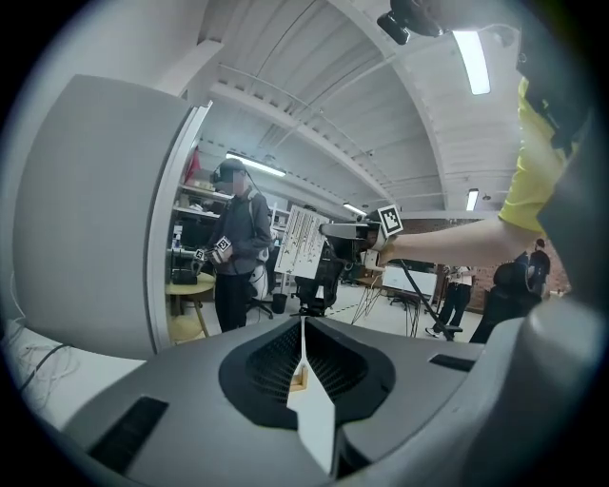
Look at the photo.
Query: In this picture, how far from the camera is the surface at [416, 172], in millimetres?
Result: 2341
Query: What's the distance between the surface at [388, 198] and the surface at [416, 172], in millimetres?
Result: 1219
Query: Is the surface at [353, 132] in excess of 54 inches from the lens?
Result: yes
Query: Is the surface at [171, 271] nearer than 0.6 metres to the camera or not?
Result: no
